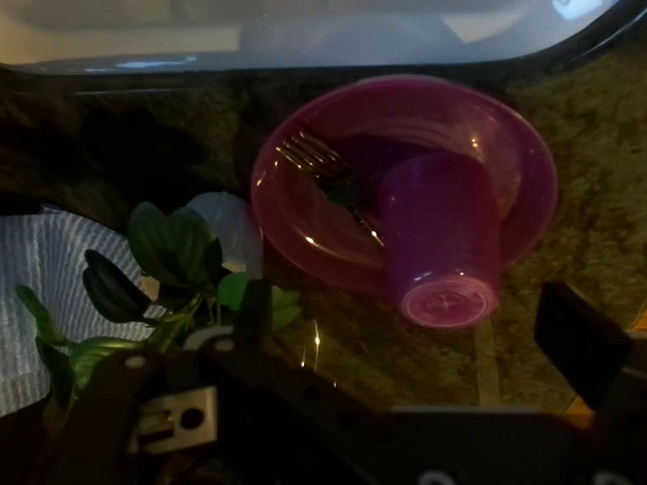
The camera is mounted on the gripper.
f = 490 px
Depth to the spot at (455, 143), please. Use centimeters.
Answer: 28.8 cm
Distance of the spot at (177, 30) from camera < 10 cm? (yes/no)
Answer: no
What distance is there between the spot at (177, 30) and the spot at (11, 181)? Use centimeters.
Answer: 17.8 cm
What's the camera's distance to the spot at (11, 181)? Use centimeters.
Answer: 35.6 cm
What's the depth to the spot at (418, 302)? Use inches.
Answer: 10.5 in
